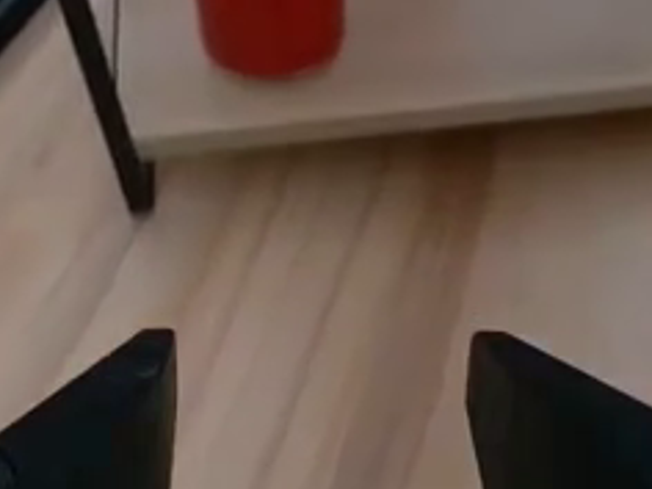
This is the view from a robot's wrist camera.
what is distance of the spot at (390,73) to the camera Answer: 0.394m.
How far is the spot at (622,294) from me, looking through this camera? Answer: 0.375m.
At what distance from the camera does the spot at (327,266) appear? Answer: 0.385m.
From where the camera stands, is the spot at (70,180) or the spot at (490,426) closer? Answer: The spot at (490,426).
The spot at (26,111) or the spot at (70,404), which one's closer? Answer: The spot at (70,404).
How far is the spot at (70,180) to the spot at (490,426)? Answer: 0.354m.
If you measured straight from the spot at (622,294) to the spot at (26,111) with a ruler, what would you get? Answer: 0.301m.
